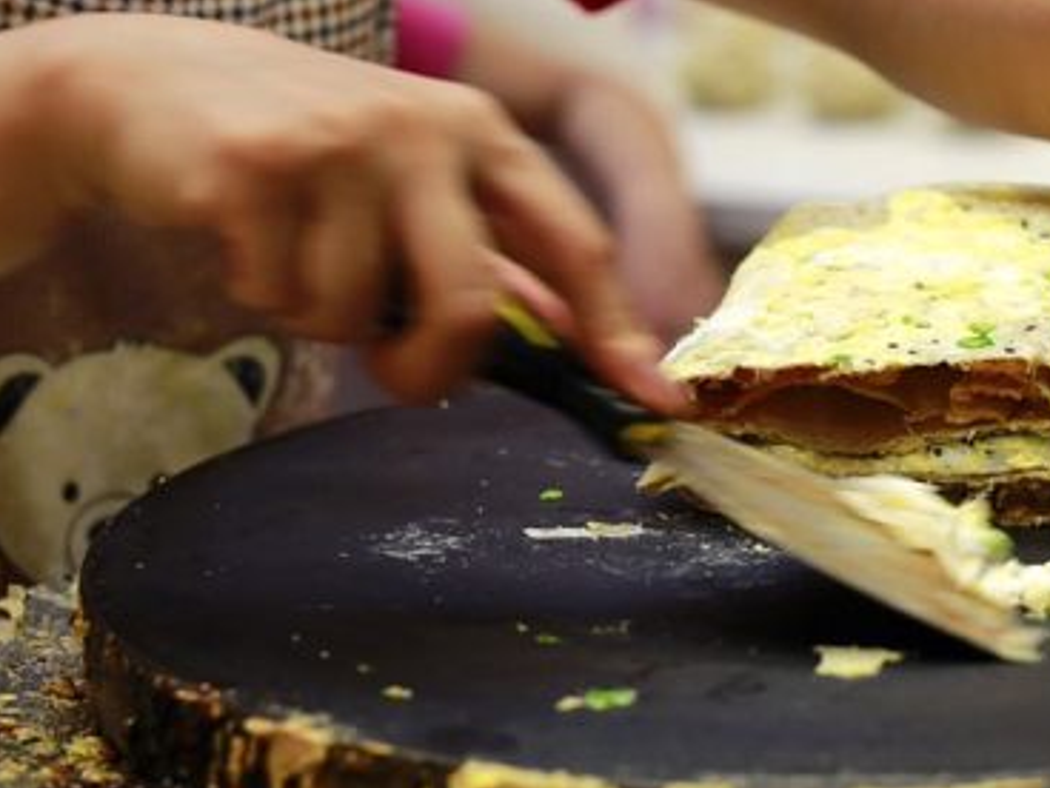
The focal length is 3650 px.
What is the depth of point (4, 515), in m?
1.222
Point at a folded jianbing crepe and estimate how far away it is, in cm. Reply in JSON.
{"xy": [923, 318], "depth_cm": 107.1}
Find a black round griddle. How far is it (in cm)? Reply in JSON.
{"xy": [791, 740], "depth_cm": 88.7}
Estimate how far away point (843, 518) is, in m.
0.955
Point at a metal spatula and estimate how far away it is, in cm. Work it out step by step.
Location: (757, 489)
Endpoints: (495, 341), (1037, 655)
Size in the image = √((1037 − 495)² + (655 − 341)²) = 626 px
Actual size ≈ 16.4 cm
Depth = focal length × actual size ÷ size in the image = 3650 × 16.4 ÷ 626 = 95.6 cm
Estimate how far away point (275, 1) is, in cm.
124.1
